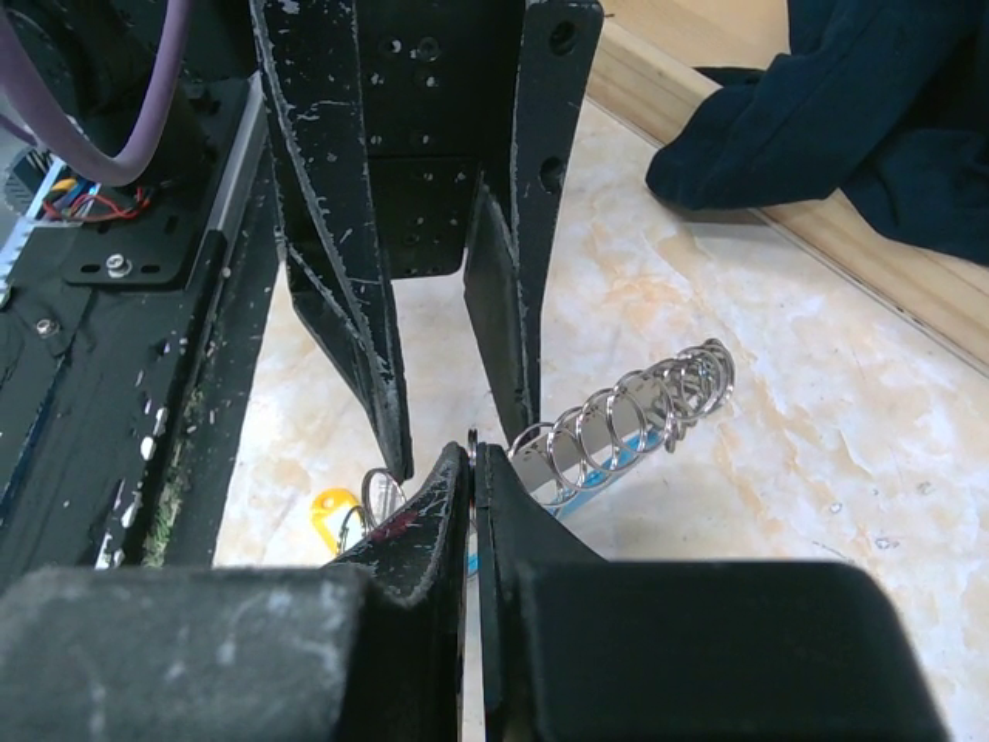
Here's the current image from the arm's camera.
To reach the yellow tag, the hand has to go left.
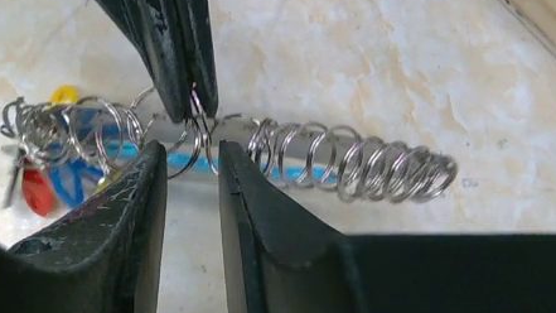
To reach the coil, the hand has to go left.
